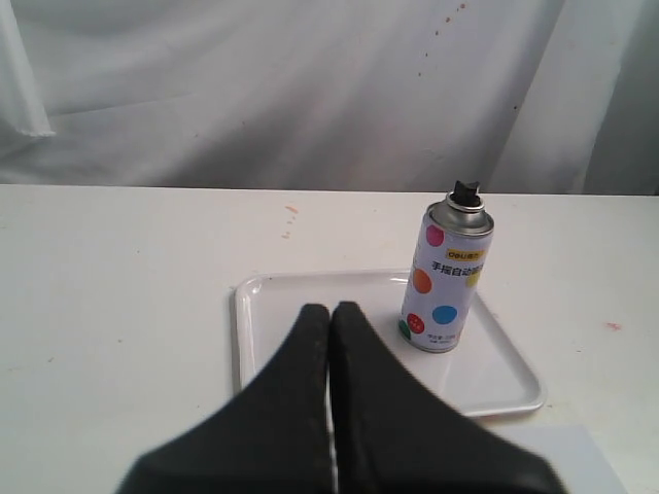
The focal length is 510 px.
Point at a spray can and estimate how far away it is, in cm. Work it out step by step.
Pixel: (445, 284)
Edges: (413, 257), (480, 274)
Apparent size = √((480 - 413)² + (274 - 257)²) = 69 px
Actual size ≈ 6.0 cm
Depth = focal length × actual size / apparent size = 510 × 6.0 / 69 = 44.3 cm
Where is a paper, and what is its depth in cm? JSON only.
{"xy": [577, 453], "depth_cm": 40.6}
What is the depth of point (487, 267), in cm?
62.2
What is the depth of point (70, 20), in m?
0.709
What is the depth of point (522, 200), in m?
0.793
